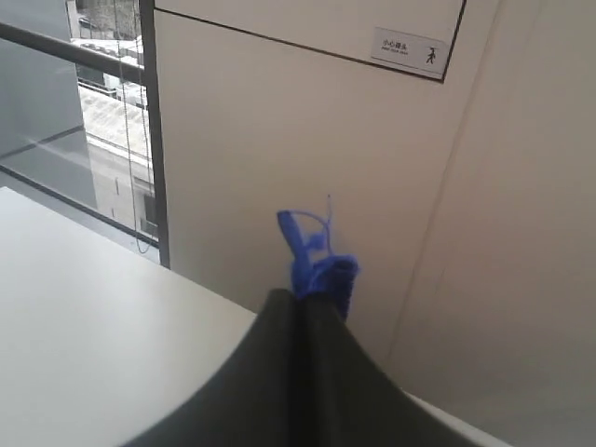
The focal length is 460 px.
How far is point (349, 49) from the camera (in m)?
0.955
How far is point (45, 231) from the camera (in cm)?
100.5
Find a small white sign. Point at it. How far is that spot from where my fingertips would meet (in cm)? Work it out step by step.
Where the fingertips would meet: pixel (294, 327), depth ≈ 12.0 cm
Small white sign: pixel (408, 52), depth ≈ 89.6 cm
Ahead = object depth - fingertip depth = 89.6 - 12.0 = 77.6 cm
Right of the fingertips ≈ 21.7 cm
Down from the fingertips ≈ -33.0 cm
Distance = √(ahead² + right² + down²) = √(77.6² + 21.7² + (-33.0)²) = 87.1 cm
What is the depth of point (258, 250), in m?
1.337
